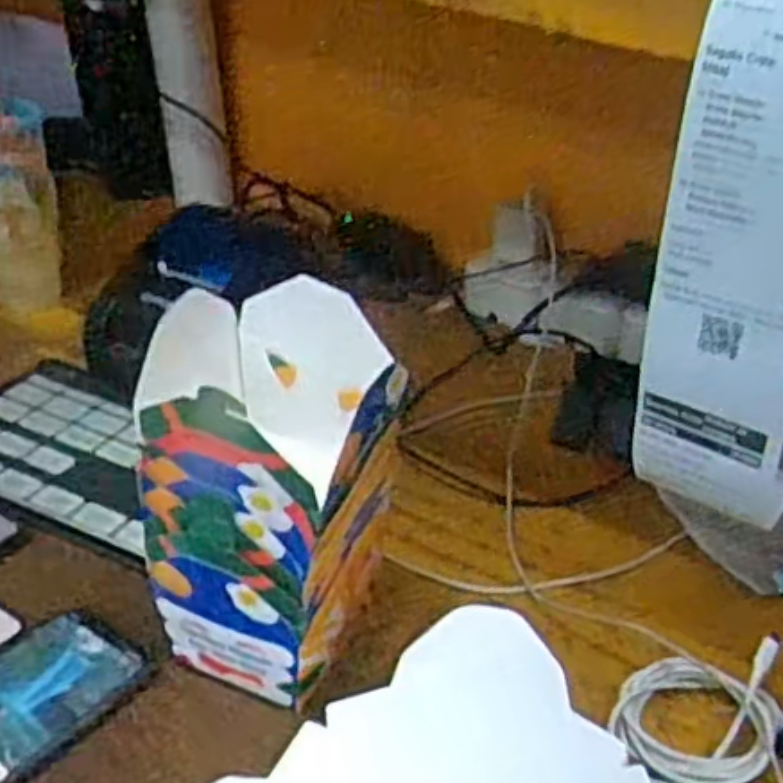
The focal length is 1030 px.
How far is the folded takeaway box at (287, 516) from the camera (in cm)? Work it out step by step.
Edge pixels: (301, 275), (232, 686)
Actual span ≈ 22.9 cm
Span in the image = √((301 − 232)² + (686 − 275)²) = 417 px
Distance = focal length × actual span / span in the image = 1030 × 22.9 / 417 = 56.6 cm
